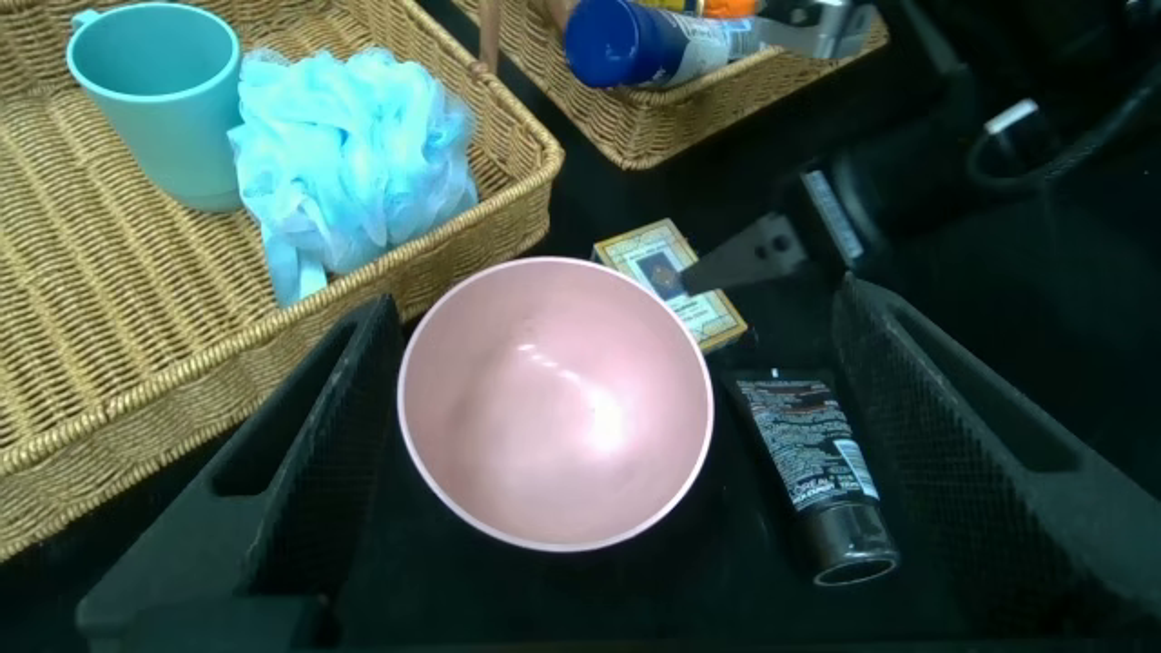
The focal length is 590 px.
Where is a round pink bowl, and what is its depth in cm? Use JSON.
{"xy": [557, 398], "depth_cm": 33.8}
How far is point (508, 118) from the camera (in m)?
0.377
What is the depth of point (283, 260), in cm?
31.6
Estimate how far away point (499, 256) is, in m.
0.383
